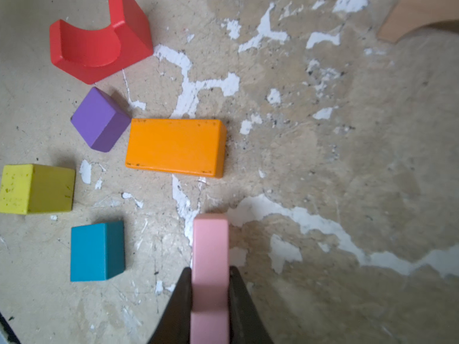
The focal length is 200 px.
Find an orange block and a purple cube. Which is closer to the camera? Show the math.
Orange block: at (175, 147), depth: about 11.1 cm
Purple cube: at (97, 119), depth: about 13.1 cm
Comparison: 11.1 < 13.1
Closer: orange block
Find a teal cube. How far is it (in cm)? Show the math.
Location: (96, 250)
Endpoints: (71, 252), (124, 250)
Apparent size = sqrt((124 - 71)^2 + (252 - 250)^2) = 53 px
True size: about 3.2 cm
Distance from the camera = focal length * true size / apparent size = 200 * 3.2 / 53 = 12.1 cm
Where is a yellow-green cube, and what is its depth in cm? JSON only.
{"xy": [32, 188], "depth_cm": 12.5}
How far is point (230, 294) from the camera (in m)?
0.078
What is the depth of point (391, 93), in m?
0.094
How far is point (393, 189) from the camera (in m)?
0.089
